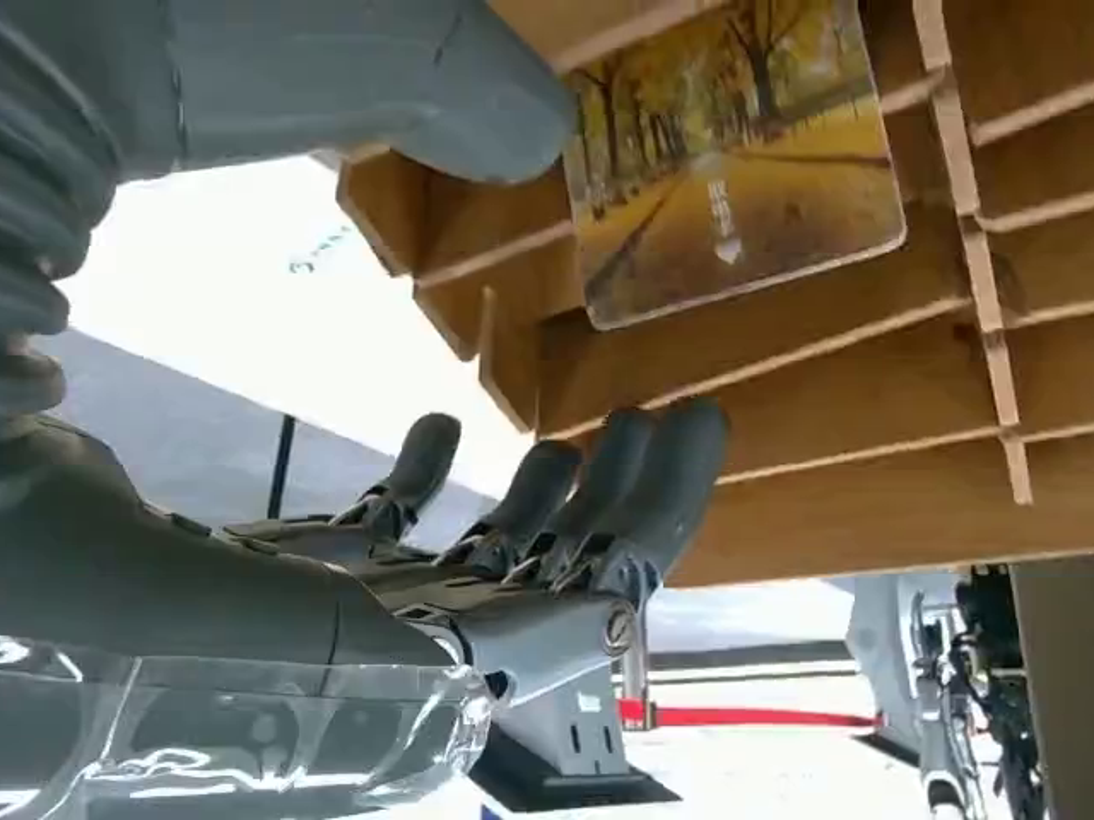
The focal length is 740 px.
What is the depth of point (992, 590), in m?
1.993
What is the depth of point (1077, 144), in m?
0.120
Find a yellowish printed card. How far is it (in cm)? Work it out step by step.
Pixel: (730, 171)
Edges: (569, 190), (879, 112)
Span in pixels = √((879 − 569)² + (190 − 112)²) = 320 px
True span ≈ 5.4 cm
Distance = focal length × true span ÷ span in pixels = 740 × 5.4 ÷ 320 = 12.5 cm
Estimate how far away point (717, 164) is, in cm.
12.6
